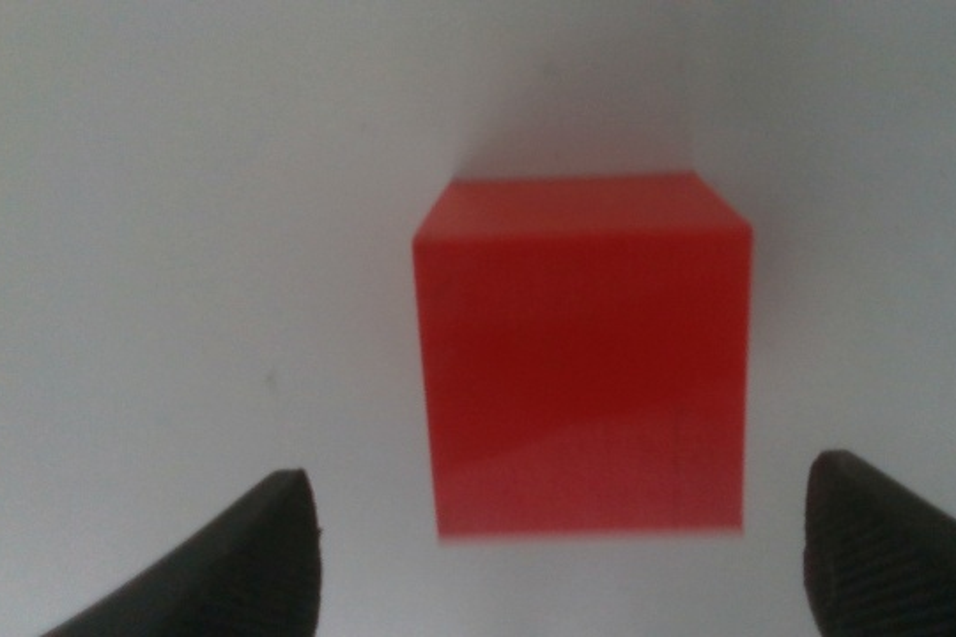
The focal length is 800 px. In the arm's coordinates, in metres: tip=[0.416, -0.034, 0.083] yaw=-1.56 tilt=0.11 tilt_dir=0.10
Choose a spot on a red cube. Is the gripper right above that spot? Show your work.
Red cube: at (581, 273)
Going straight down, the gripper lands at: (576, 492)
Offset right in the image ~ 0.002 m
Offset up in the image ~ 0.035 m
Image right, in the arm's axes = (cos(yaw), sin(yaw)) = (cos(-1.56), sin(-1.56)) = (0.011, -1.000)
Image up, in the arm's axes = (-sin(yaw), cos(yaw)) = (1.000, 0.011)
Move = offset right * image right + offset up * image up = 0.002 * (0.011, -1.000) + 0.035 * (1.000, 0.011) = (0.035, -0.002) m
New position = tip + move = (0.416, -0.034) + (0.035, -0.002) = (0.451, -0.036) m
Distance to move = sqrt(0.035**2 + (-0.002)**2) = 0.035 m
Lined up (within 0.02 m)? 0.035 >= 0.02, so no
